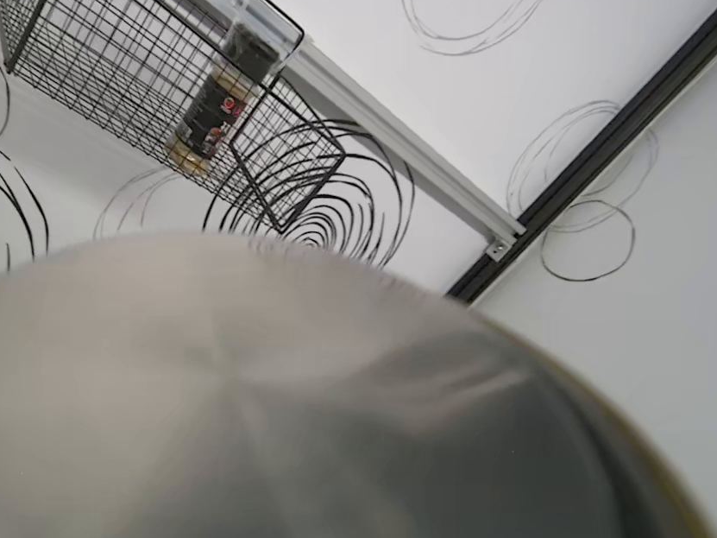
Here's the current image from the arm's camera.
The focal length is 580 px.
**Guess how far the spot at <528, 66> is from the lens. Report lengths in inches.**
It's about 32.4 in away.

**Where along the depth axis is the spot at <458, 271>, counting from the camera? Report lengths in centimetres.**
About 101.9 cm from the camera.

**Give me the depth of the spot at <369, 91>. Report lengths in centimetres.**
The camera is 70.9 cm from the spot at <369, 91>.

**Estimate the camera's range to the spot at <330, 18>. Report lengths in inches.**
Somewhere near 24.8 in.

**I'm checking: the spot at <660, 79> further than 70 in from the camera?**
No

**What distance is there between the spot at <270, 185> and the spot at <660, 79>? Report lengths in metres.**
I'd say 0.578 m.

